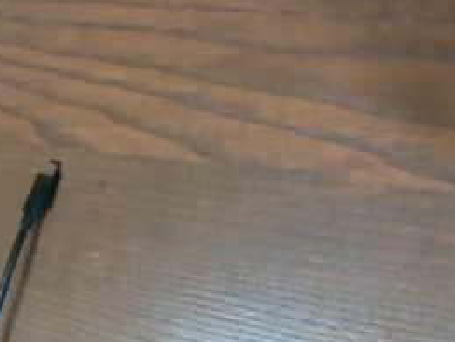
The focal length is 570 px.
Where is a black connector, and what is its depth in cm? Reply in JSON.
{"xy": [40, 196], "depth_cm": 29.5}
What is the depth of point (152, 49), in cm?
27.3
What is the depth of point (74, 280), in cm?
29.4
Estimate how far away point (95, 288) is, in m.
0.29
